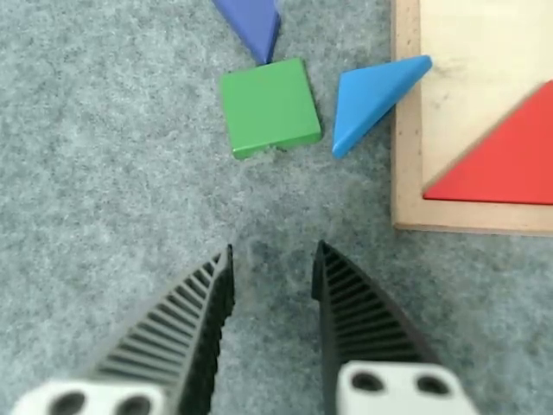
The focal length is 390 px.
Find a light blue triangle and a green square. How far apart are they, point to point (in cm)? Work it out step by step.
Light blue triangle: pixel (374, 100), depth ~ 14.6 cm
Green square: pixel (269, 105), depth ~ 15.4 cm
Gap in the image plane ~ 4.0 cm
Depth gap = 15.4 - 14.6 = 0.8 cm
Total distance = sqrt(gap in the image plane**2 + depth gap**2) = sqrt(4.0**2 + 0.8**2) = 4.1 cm
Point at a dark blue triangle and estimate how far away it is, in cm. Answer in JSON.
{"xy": [251, 22], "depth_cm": 16.4}
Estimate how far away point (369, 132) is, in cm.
15.8
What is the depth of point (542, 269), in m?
0.142
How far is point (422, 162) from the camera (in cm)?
14.9
